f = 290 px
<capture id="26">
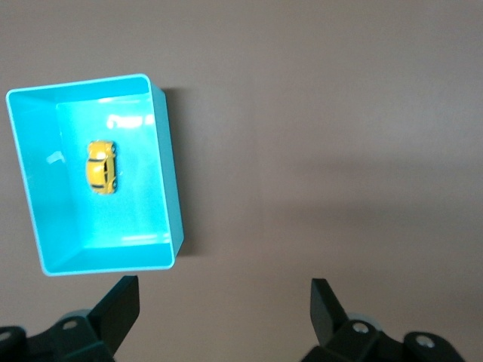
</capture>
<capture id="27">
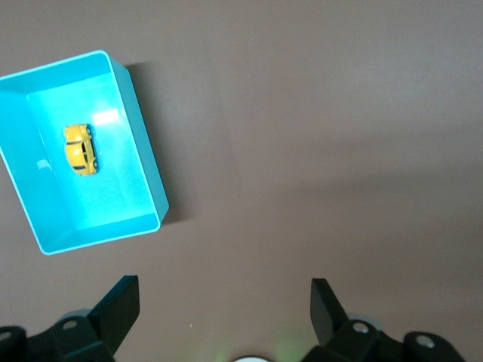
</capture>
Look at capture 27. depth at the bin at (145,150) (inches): 22.0
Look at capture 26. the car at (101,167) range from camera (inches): 21.5
